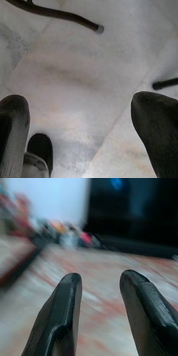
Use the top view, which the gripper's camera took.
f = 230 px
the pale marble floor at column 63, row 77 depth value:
658 millimetres.
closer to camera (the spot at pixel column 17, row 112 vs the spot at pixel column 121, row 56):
The spot at pixel column 17, row 112.
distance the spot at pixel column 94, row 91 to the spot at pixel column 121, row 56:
137 millimetres.
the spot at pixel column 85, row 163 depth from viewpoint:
632 millimetres.
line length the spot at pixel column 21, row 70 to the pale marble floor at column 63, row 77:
127 millimetres.
